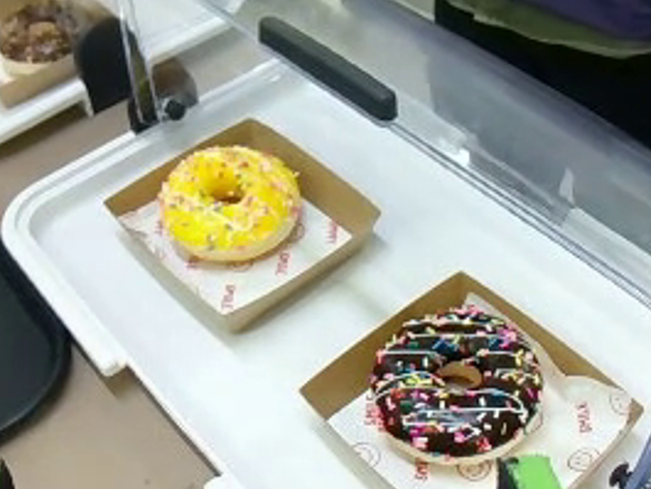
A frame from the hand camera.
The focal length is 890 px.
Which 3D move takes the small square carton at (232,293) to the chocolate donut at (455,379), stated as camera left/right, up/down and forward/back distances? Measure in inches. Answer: 5.0 in right, 1.5 in down and 3.6 in back
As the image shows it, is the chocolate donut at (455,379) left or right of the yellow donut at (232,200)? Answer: right
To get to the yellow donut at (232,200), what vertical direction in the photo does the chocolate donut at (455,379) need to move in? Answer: up
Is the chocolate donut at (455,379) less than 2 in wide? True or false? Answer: false
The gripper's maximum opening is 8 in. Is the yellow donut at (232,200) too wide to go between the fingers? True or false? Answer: false
